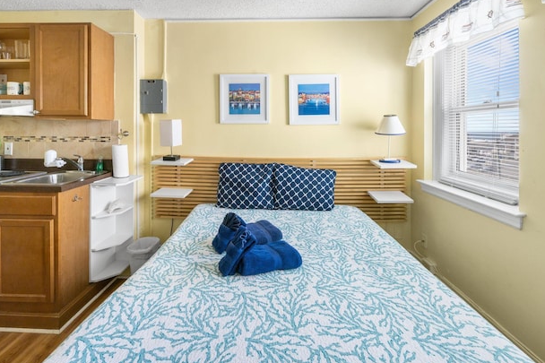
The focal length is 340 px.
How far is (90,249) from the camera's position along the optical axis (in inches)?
104

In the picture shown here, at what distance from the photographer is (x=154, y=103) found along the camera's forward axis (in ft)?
10.2

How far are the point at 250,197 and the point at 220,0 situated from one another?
5.41ft

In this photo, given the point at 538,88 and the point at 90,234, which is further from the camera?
the point at 90,234

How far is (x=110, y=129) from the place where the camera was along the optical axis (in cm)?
306

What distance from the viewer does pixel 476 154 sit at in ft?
8.16

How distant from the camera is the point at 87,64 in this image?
8.67ft

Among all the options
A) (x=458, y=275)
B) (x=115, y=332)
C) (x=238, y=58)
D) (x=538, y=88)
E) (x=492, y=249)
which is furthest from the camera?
(x=238, y=58)

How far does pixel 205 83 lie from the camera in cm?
322

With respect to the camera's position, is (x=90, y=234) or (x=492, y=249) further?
(x=90, y=234)

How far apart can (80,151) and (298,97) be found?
2.08 m

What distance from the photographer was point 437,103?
291cm

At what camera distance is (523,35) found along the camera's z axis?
190 cm

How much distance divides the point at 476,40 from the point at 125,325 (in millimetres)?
2769

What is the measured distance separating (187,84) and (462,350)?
2.98 m

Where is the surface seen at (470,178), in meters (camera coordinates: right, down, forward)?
(1.51, -0.02, 2.59)

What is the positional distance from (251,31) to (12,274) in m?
2.73

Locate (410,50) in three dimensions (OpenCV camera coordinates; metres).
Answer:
(1.20, -1.14, 2.94)

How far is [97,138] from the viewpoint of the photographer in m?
3.05

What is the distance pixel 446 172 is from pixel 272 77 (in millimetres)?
1780

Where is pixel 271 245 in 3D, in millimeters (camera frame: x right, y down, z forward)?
(-8, 337, 1782)

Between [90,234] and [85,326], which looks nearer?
[85,326]

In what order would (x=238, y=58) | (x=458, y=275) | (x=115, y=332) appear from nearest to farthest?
(x=115, y=332)
(x=458, y=275)
(x=238, y=58)
